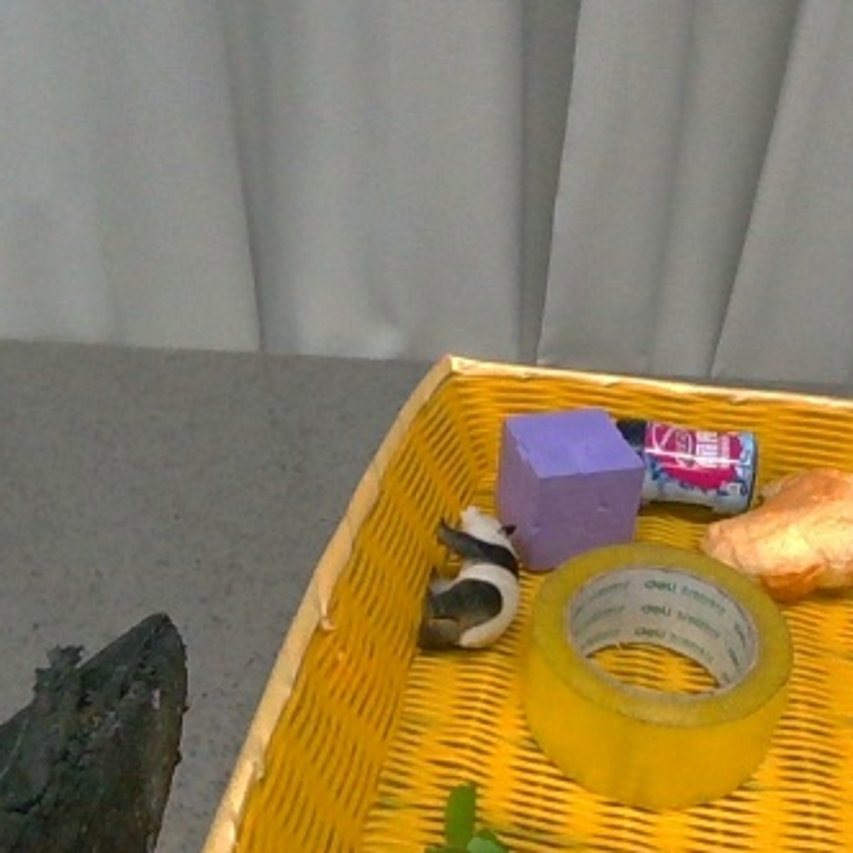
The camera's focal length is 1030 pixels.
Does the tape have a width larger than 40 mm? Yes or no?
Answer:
Yes.
